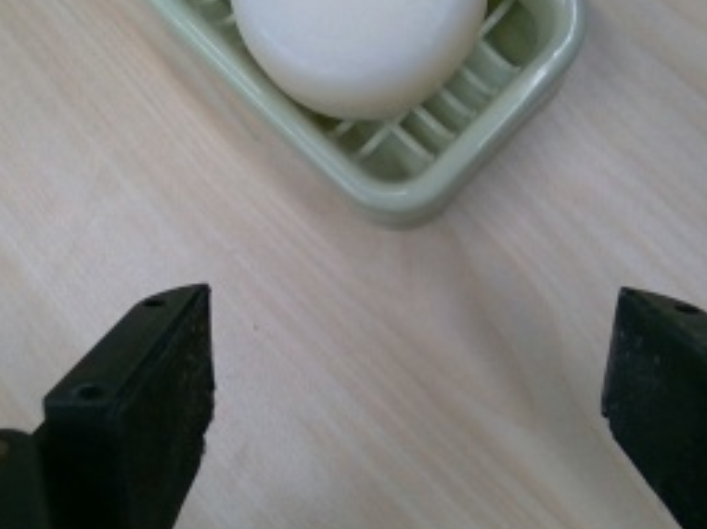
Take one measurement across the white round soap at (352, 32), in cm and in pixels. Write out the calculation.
True size: about 5.8 cm
Edge pixels: (240, 32), (477, 32)
Size in pixels = 477 - 240 = 237 px
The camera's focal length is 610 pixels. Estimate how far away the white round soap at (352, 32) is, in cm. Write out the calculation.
Distance = focal length * true size / size in pixels = 610 * 5.8 / 237 = 14.9 cm
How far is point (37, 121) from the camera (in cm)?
21.0
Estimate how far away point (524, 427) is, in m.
0.19
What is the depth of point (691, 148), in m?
0.18
